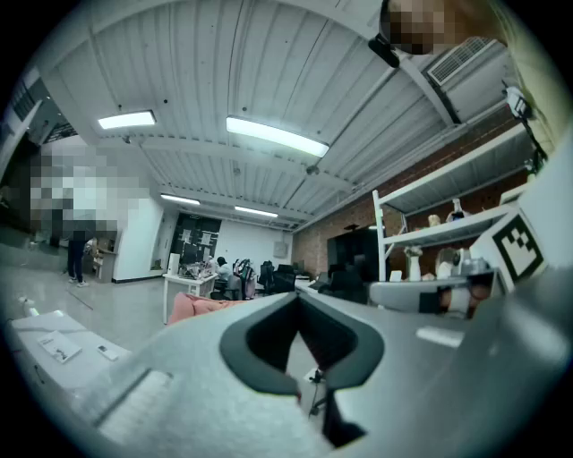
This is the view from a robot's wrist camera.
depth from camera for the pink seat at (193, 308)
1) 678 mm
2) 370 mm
1) 678 mm
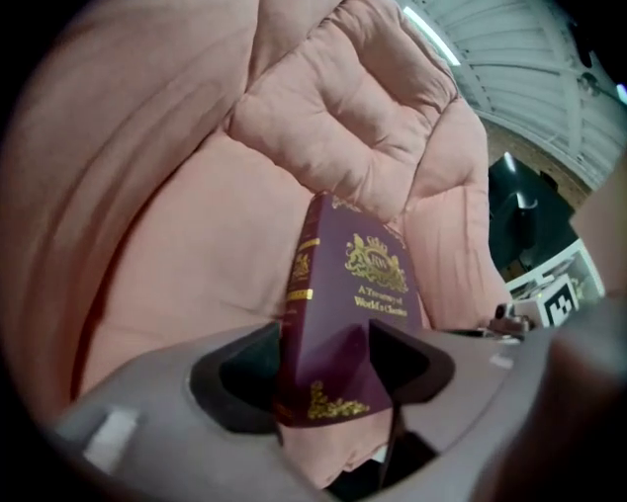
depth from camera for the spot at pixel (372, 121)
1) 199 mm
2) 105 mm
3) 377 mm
1) 199 mm
